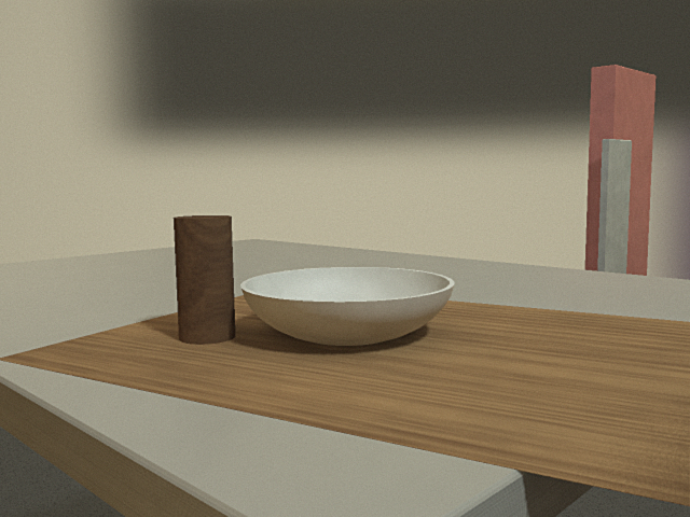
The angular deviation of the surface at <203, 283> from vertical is 0 deg.
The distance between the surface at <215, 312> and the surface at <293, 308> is 66 mm.
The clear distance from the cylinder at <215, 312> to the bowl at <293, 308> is 5 mm.
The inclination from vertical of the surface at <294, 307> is 17 deg.
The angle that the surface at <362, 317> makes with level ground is 62 deg.
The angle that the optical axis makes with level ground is 7 deg.
